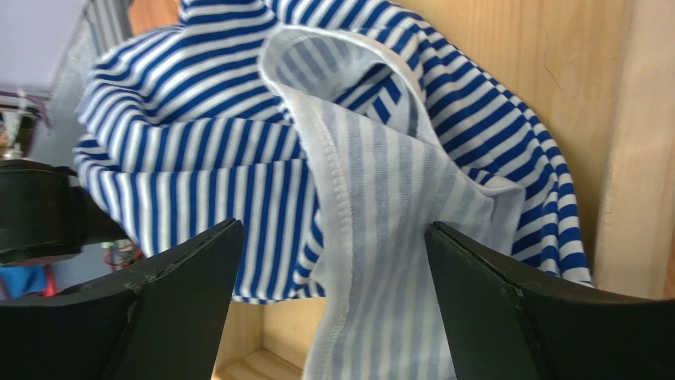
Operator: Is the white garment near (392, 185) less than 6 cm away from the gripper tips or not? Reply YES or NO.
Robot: YES.
